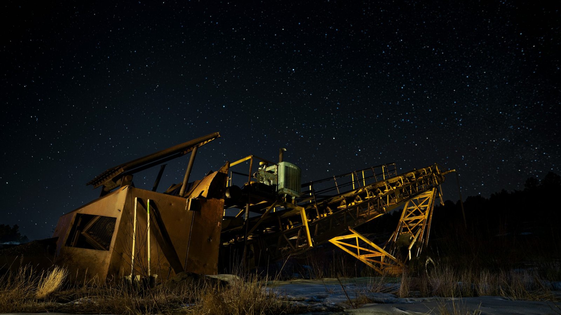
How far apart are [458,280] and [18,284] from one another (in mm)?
7470

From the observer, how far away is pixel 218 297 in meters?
3.27

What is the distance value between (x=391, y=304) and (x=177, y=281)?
3.41m

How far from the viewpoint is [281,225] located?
11.5 m

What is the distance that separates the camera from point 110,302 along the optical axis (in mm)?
3871

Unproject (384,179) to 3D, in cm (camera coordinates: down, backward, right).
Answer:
(102, -1420, 491)

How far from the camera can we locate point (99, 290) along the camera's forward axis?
16.6 ft

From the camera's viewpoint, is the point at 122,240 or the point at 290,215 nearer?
the point at 122,240

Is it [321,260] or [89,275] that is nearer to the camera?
[89,275]

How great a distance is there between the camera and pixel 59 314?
3291 mm

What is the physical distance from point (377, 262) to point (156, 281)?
9.92 metres

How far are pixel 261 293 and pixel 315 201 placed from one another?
866 cm

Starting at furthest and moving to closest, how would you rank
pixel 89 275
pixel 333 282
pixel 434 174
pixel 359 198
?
1. pixel 434 174
2. pixel 359 198
3. pixel 333 282
4. pixel 89 275

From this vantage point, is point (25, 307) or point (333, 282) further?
point (333, 282)

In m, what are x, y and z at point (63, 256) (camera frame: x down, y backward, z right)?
(2.12, -6.43, -4.65)

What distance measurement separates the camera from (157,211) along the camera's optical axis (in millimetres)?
7039

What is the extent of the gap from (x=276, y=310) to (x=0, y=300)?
3282 millimetres

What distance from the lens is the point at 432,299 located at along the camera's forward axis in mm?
4387

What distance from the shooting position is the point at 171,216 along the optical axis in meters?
7.25

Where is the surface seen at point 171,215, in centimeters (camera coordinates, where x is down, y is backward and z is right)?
(140, -727, -263)

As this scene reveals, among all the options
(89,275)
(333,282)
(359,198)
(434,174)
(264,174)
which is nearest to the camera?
(89,275)

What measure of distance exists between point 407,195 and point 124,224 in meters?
13.0

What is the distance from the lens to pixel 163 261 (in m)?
6.83
